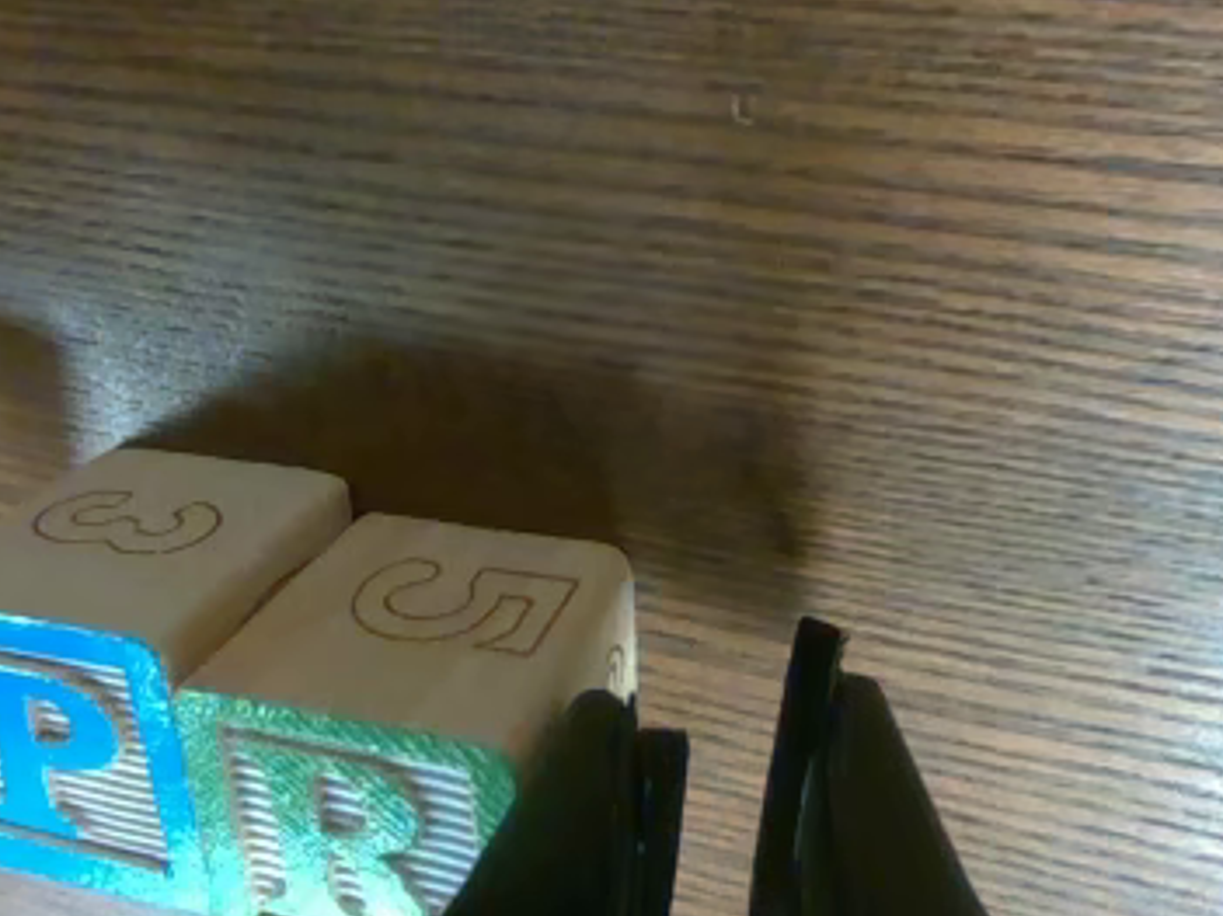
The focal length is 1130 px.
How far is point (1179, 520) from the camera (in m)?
0.095
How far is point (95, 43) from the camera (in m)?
0.108
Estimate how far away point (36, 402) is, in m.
0.126
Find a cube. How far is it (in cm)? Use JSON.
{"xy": [54, 625], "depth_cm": 9.5}
